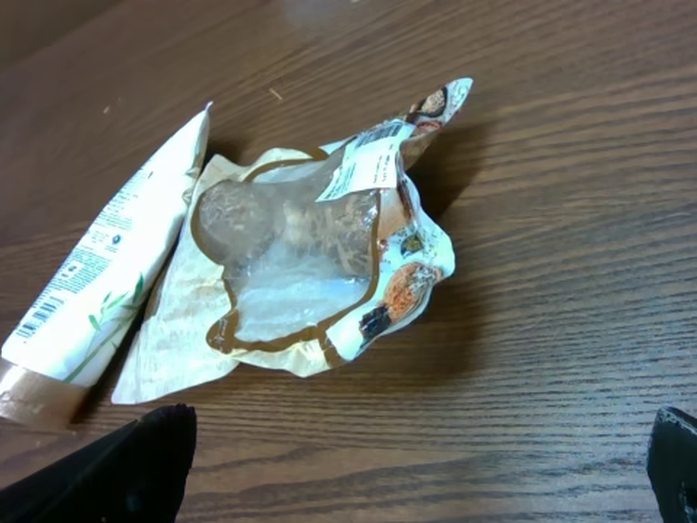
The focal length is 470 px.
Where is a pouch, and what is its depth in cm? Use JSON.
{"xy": [307, 262], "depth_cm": 20.7}
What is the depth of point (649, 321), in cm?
16.6
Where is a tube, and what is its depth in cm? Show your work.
Pixel: (96, 291)
Edges: (12, 418), (208, 130)
Apparent size = sqrt((208 - 12)^2 + (418 - 130)^2) = 348 px
Actual size: about 19.4 cm
Depth = focal length * actual size / apparent size = 470 * 19.4 / 348 = 26.2 cm
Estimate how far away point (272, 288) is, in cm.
21.2
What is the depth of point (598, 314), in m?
0.175
